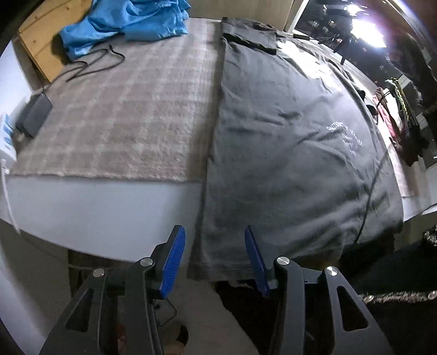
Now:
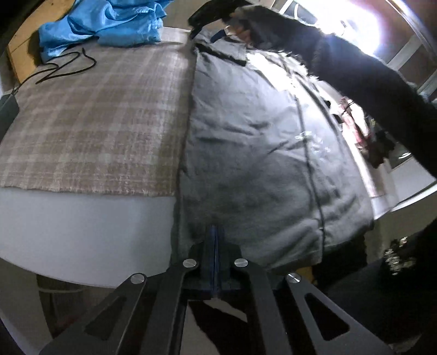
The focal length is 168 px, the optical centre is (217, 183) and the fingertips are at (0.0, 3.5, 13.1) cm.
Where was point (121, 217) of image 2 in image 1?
[153, 200]
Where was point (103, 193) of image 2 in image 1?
[137, 179]
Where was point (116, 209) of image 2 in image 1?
[148, 193]
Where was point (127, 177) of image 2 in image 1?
[159, 164]
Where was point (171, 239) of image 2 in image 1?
[198, 222]
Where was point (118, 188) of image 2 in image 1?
[150, 174]
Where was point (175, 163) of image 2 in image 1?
[204, 152]
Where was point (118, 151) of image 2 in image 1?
[150, 141]
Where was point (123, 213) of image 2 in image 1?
[155, 197]
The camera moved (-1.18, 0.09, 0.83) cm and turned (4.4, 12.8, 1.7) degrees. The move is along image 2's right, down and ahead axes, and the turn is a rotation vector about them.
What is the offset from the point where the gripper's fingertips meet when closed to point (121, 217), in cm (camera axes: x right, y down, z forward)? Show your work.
Match in image 1: (153, 200)
Lens distortion: too large to triangulate
Depth by eye ≈ 13.0 cm
Right of the camera ≈ -8.5 cm
Down from the camera ≈ 3.0 cm
Offset = (right, down, depth) - fingertips = (-8.5, 3.0, 13.0) - (0.0, 3.5, 13.1) = (-8.5, -0.5, -0.1) cm
Is that point where the fingertips would close? no
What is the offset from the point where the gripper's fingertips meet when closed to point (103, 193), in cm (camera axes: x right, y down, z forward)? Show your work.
Match in image 1: (137, 179)
Lens distortion: too large to triangulate
Depth by eye ≈ 13.1 cm
Right of the camera ≈ -10.6 cm
Down from the camera ≈ 0.9 cm
Offset = (right, down, depth) - fingertips = (-10.6, 0.9, 13.1) - (0.0, 3.5, 13.1) = (-10.6, -2.6, 0.0) cm
Is that point where the fingertips would close? no
